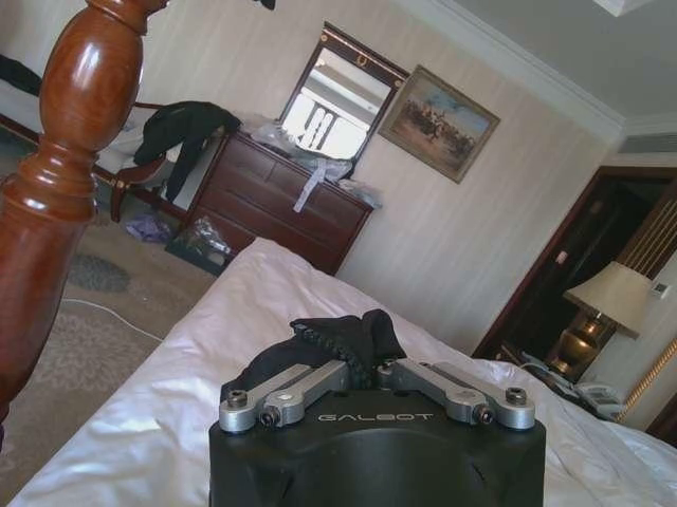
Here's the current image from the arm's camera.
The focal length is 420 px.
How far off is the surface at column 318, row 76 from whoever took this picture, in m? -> 3.203 m
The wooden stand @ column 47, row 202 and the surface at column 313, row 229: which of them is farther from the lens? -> the surface at column 313, row 229
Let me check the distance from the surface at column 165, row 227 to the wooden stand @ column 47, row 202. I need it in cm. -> 256.3 cm
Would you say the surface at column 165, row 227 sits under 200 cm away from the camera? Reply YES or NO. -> NO
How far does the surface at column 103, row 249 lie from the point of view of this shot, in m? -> 2.243 m
